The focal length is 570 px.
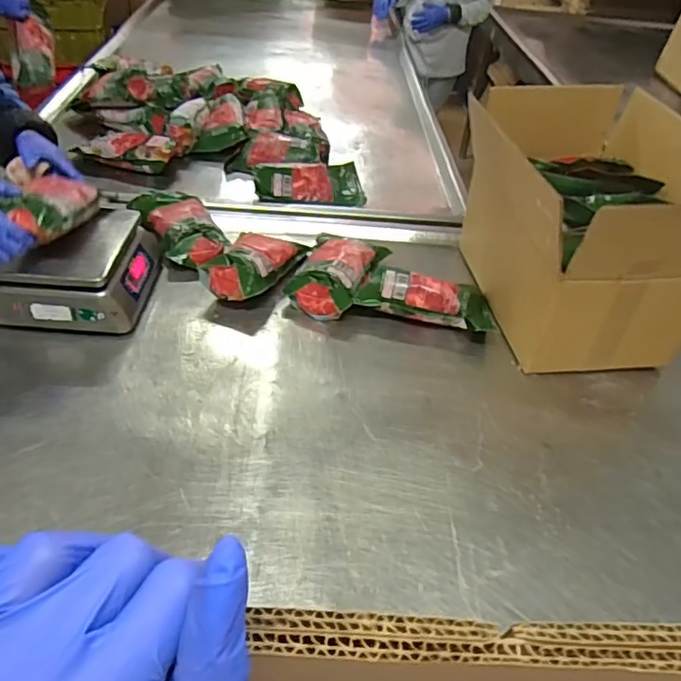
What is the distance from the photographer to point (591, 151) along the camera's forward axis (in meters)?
1.13

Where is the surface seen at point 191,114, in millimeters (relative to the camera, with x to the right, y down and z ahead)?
(-394, -597, 1509)

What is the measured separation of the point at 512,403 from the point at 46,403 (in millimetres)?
708

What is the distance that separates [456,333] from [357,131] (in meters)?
0.93

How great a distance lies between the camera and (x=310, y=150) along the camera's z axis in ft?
4.60

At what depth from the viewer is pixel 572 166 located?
103.8 cm

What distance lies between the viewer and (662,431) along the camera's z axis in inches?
34.75

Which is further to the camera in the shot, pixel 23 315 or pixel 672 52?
pixel 672 52

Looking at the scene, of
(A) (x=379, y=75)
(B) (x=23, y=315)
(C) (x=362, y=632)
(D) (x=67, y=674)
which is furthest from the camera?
(A) (x=379, y=75)

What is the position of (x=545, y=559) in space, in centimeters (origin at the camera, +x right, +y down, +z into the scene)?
(25.8, 27.5, 71.8)

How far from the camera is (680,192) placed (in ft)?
3.12

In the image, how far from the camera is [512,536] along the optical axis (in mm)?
738

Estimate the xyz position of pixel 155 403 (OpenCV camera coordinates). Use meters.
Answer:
(-0.272, 0.093, 0.839)

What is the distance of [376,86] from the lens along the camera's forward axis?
2.01m

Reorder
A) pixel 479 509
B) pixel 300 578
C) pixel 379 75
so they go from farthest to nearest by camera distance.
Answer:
pixel 379 75 > pixel 479 509 > pixel 300 578

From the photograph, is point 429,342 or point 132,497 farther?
point 429,342

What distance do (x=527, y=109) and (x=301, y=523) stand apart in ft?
3.10

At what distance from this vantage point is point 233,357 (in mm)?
936

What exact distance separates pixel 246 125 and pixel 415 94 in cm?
67.3

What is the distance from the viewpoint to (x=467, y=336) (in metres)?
1.03

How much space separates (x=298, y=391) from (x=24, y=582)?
0.72m

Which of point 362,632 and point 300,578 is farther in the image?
point 300,578

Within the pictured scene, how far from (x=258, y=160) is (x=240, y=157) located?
5.1 cm
